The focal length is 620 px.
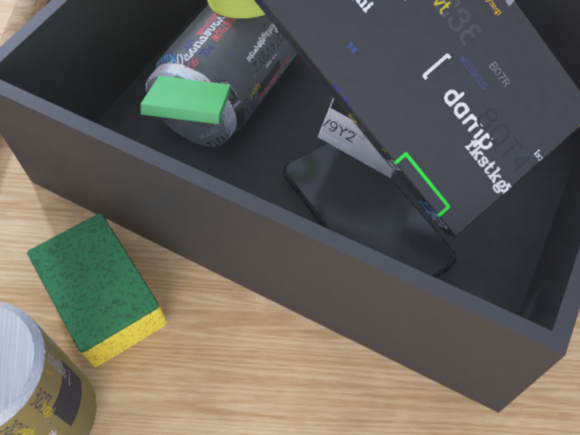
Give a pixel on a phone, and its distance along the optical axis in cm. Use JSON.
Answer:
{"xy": [367, 208], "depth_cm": 48.7}

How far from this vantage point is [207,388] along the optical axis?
0.426 metres

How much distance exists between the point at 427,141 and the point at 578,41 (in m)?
0.215

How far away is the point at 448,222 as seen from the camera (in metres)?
0.387

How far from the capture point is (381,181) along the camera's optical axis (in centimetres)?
50.1

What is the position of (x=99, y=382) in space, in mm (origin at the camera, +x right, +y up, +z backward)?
(-130, -113, -429)

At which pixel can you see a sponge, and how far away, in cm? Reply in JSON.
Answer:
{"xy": [96, 289], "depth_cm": 42.4}

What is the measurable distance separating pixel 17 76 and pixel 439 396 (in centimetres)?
36.7

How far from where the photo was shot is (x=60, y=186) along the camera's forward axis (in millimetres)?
488

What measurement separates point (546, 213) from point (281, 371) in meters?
0.247

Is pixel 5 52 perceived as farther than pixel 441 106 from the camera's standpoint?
Yes

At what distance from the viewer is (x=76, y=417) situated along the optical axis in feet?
1.247

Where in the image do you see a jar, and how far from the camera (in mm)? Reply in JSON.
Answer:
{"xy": [226, 62], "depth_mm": 473}

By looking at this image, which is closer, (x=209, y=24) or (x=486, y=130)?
(x=486, y=130)

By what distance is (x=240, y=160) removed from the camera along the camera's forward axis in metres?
0.522

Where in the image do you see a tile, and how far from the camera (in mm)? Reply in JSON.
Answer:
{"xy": [186, 100], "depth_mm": 427}

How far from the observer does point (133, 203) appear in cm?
44.1

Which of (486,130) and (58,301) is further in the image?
(58,301)

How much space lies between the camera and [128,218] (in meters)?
0.471

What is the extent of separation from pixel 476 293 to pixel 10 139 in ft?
1.185

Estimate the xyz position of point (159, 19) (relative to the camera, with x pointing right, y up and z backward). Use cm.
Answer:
(-11.8, 17.9, -56.4)
